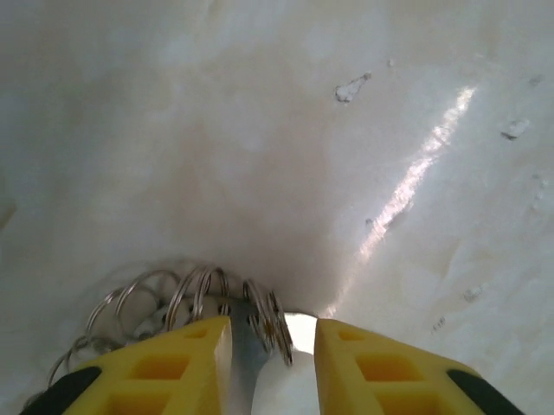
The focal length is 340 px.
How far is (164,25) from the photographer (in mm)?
93

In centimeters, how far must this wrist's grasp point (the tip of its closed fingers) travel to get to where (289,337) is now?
2.2

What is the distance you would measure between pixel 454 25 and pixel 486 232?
66 millimetres

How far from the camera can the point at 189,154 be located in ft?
0.331

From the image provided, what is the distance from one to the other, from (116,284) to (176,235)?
0.083ft

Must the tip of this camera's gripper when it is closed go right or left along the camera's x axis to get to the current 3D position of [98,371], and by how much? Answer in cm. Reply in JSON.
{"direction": "left", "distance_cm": 3.3}

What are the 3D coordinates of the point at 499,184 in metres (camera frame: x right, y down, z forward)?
(0.074, -0.008, 0.109)

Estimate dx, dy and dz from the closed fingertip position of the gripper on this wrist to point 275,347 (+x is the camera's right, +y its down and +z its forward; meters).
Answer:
(0.001, 0.012, 0.021)

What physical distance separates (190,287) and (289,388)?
5.1cm

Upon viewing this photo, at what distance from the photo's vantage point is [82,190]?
3.97 inches

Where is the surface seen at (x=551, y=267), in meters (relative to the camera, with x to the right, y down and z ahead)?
(0.097, 0.020, 0.117)

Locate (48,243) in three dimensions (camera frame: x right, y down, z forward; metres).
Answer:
(-0.068, 0.010, 0.103)

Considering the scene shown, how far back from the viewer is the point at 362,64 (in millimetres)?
99

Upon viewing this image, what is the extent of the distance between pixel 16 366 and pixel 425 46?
0.163 metres

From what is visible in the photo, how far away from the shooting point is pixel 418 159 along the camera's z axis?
106 millimetres

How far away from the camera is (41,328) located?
0.109m

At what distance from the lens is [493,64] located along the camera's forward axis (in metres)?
0.102

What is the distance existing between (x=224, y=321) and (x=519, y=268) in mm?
102

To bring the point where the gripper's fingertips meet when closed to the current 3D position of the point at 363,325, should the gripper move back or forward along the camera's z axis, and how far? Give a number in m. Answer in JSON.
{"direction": "forward", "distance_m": 0.023}

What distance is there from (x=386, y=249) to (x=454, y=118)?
0.046m

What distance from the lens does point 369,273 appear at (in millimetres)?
113

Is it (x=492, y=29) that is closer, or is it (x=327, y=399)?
(x=327, y=399)

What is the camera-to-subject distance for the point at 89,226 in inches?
4.06

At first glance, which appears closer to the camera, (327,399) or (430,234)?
(327,399)

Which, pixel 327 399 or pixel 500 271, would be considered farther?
pixel 500 271
